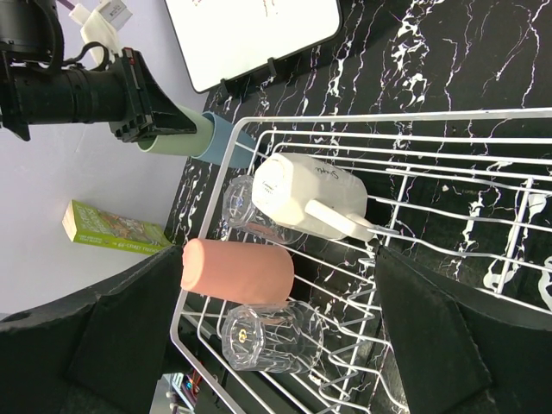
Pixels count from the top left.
left or right from the jaws to the pink cup at 236,272 ... Left.
the blue cup at 240,159 left/right of gripper ... Left.
forward reach from the gripper tips to the pink cup at 236,272 ... 0.12 meters.
fingertips to the blue cup at 240,159 along approach axis ... 0.35 meters.
